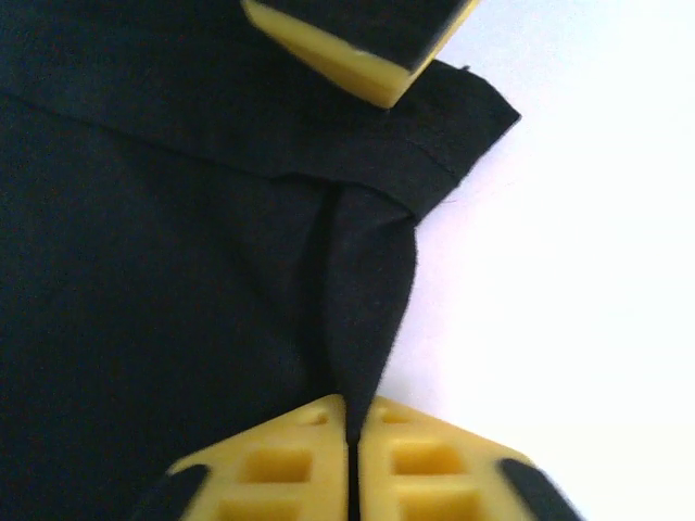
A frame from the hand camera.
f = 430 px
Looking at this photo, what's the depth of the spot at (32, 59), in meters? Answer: 0.125 meters
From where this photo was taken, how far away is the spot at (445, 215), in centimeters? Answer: 10.9 centimeters
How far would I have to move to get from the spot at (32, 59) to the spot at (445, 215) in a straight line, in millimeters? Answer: 129 millimeters
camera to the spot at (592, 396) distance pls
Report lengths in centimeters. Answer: 9.1 centimeters
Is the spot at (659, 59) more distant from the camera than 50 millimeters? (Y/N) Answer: Y
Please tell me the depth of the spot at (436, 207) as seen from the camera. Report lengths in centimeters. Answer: 11.0 centimeters
